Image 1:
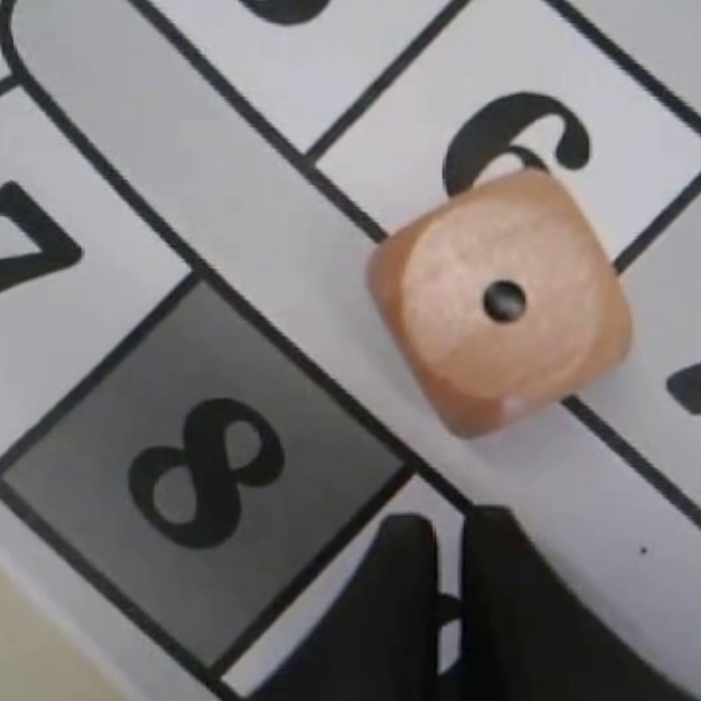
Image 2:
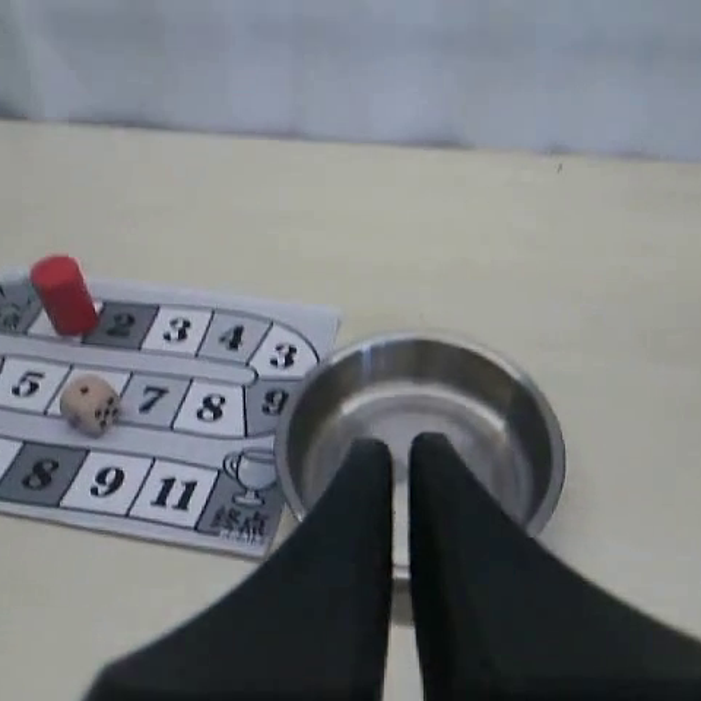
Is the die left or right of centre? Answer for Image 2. left
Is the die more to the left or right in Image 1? right
